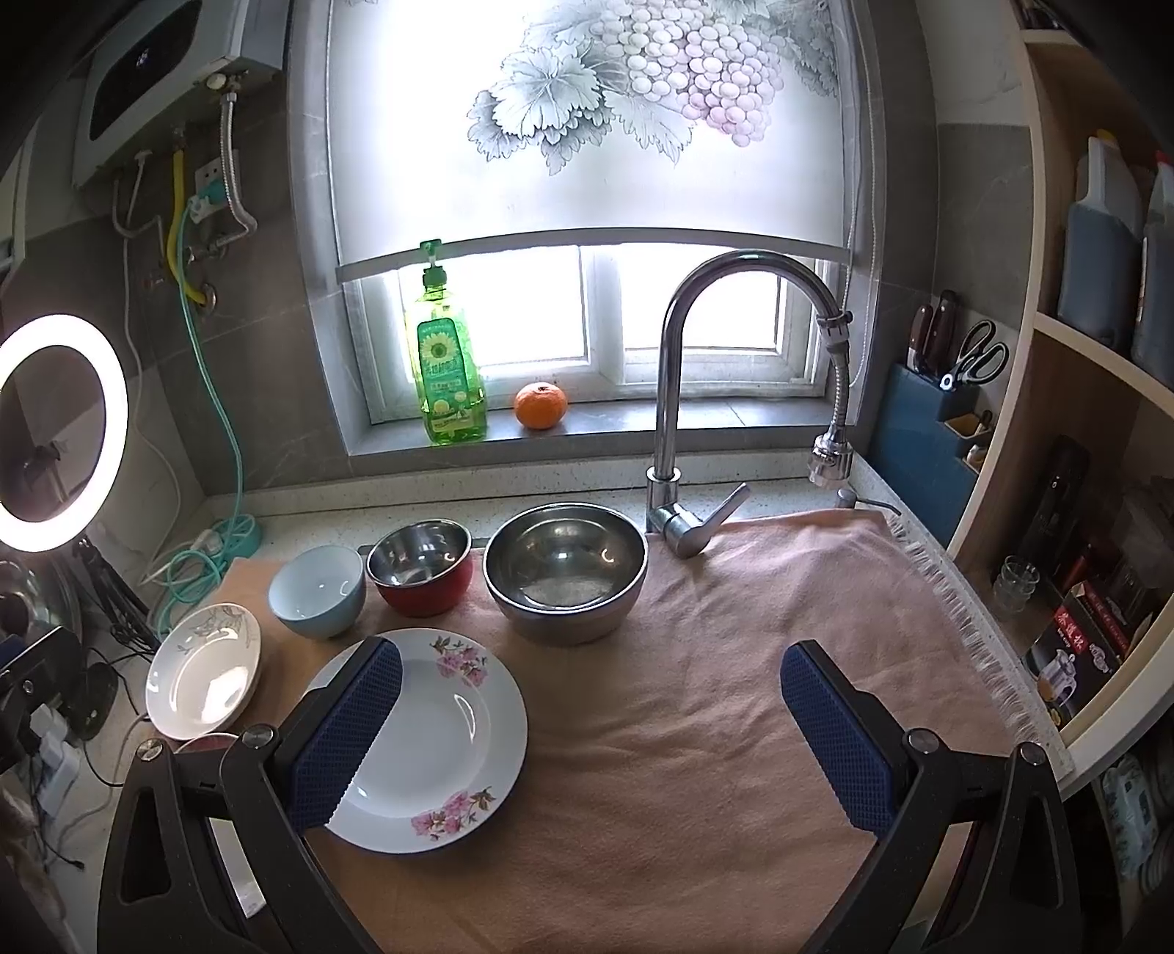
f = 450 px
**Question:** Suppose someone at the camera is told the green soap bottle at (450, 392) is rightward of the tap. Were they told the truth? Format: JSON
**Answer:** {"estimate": "no"}

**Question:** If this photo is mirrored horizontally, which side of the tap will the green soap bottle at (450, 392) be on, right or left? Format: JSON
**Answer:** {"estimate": "right"}

